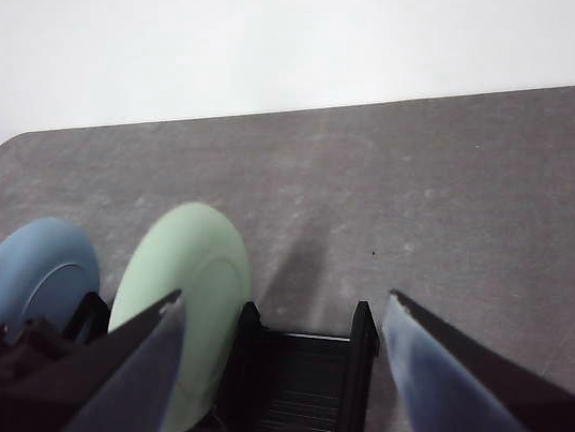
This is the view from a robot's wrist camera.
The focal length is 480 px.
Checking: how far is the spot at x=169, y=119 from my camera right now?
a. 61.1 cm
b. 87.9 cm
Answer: b. 87.9 cm
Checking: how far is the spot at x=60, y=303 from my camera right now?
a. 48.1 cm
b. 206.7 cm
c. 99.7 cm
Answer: a. 48.1 cm
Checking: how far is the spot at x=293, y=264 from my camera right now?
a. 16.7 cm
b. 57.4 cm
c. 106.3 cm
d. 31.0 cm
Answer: b. 57.4 cm
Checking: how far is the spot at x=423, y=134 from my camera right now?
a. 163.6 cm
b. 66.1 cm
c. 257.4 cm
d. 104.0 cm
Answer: b. 66.1 cm
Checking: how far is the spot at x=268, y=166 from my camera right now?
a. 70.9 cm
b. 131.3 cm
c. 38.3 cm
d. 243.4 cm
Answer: a. 70.9 cm
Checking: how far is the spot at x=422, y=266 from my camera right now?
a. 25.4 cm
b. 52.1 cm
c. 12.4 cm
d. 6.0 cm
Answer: b. 52.1 cm
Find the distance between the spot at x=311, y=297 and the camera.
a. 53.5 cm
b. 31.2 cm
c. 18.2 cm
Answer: a. 53.5 cm
